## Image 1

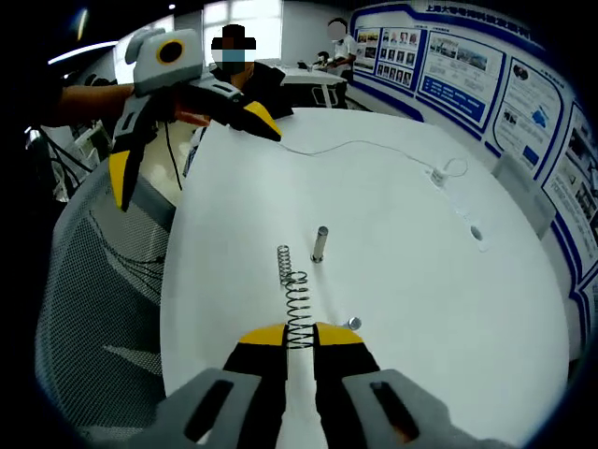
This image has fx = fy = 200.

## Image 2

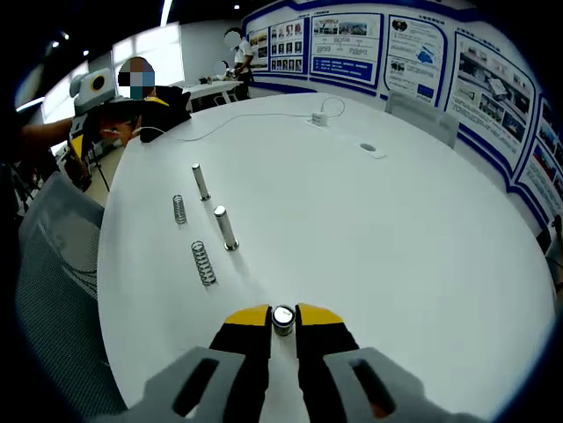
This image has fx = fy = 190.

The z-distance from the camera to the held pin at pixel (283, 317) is 10.7 cm.
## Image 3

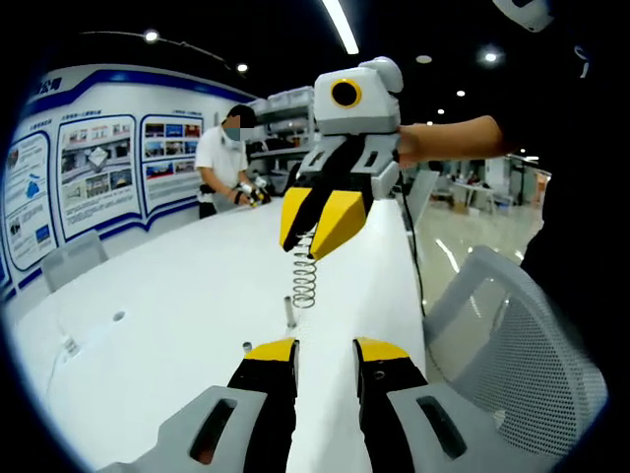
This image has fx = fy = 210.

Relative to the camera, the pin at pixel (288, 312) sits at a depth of 31.4 cm.
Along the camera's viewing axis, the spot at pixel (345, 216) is 12.5 cm out.
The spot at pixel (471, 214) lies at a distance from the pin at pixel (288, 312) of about 499.9 cm.
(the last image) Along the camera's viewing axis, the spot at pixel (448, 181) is 448.1 cm out.
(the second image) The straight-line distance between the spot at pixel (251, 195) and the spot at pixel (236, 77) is 258.9 cm.
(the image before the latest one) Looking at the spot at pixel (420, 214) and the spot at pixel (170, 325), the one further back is the spot at pixel (420, 214).
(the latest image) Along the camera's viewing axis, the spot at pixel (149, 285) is 42.7 cm out.
